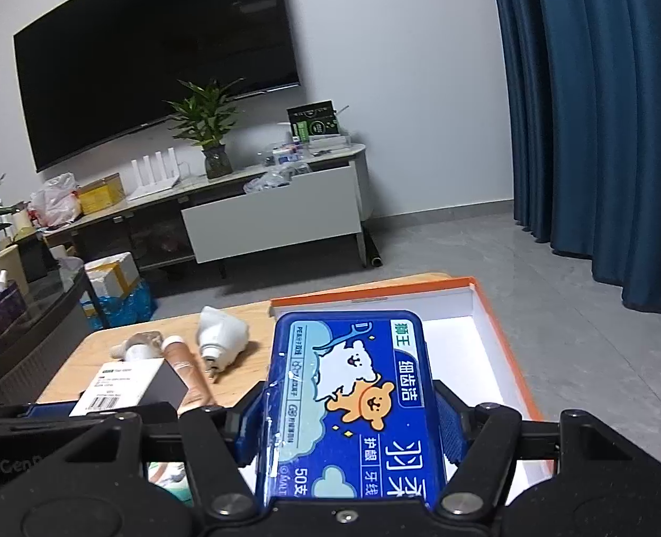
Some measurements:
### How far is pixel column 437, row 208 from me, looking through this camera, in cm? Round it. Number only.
182

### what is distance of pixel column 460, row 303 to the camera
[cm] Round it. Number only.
42

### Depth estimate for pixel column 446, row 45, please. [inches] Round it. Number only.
58

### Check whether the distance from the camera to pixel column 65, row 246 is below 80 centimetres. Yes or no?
No.

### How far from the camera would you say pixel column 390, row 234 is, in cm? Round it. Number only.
181

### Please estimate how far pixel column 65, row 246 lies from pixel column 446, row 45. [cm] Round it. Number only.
186

